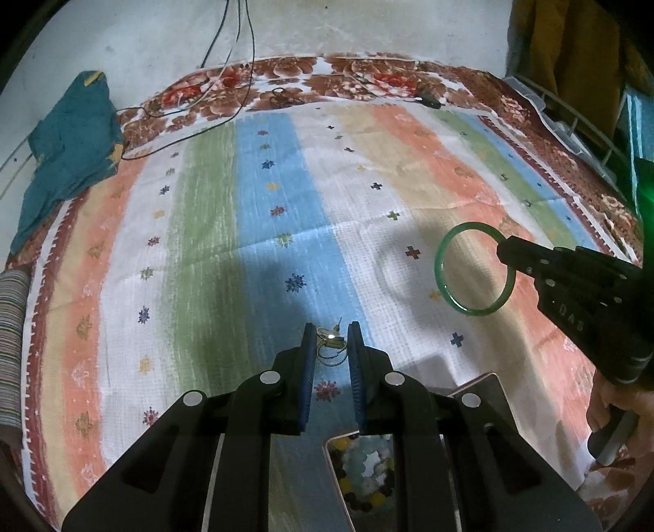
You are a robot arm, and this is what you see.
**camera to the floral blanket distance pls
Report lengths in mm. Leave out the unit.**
337

